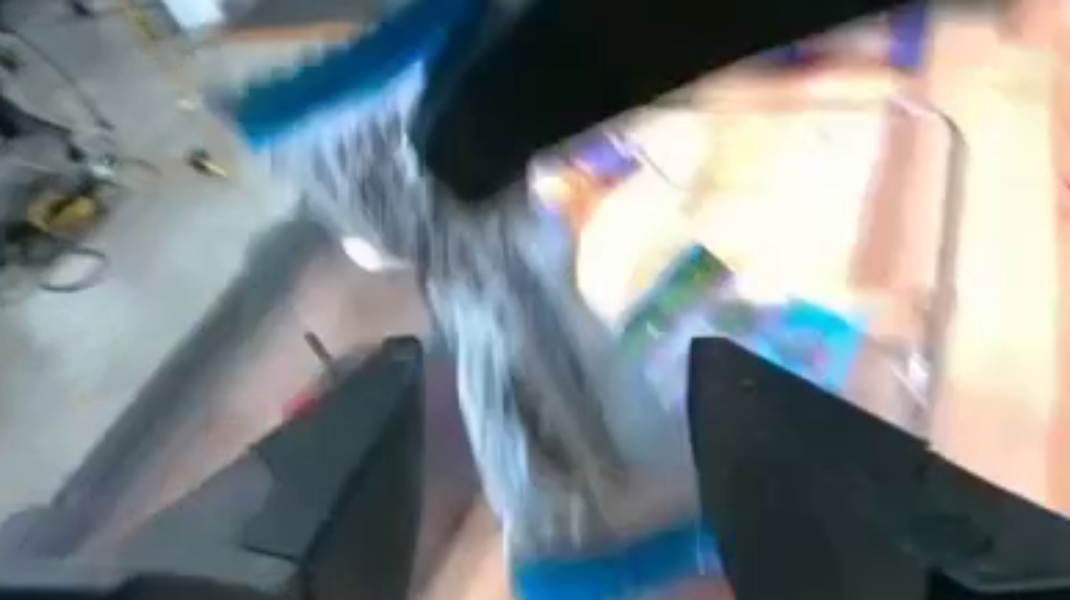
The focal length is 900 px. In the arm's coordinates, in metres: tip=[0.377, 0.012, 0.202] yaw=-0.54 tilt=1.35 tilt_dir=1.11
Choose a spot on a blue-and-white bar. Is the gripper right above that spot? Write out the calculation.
Blue-and-white bar: at (499, 363)
Spot straight below the gripper: (594, 460)
Offset right in the picture ≈ -0.008 m
Offset up in the picture ≈ 0.006 m
Picture right, in the arm's axes = (cos(yaw), sin(yaw)) = (cos(-0.54), sin(-0.54)) = (0.858, -0.514)
Picture up, in the arm's axes = (-sin(yaw), cos(yaw)) = (0.514, 0.858)
Move = offset right × picture right + offset up × picture up = -0.008 × (0.858, -0.514) + 0.006 × (0.514, 0.858) = (-0.004, 0.009) m
Target = tip + move = (0.377, 0.012) + (-0.004, 0.009) = (0.373, 0.021) m
Length of the move = √((-0.004)² + 0.009²) = 0.010 m
Lined up (within 0.02 m)? 0.010 < 0.02, so yes
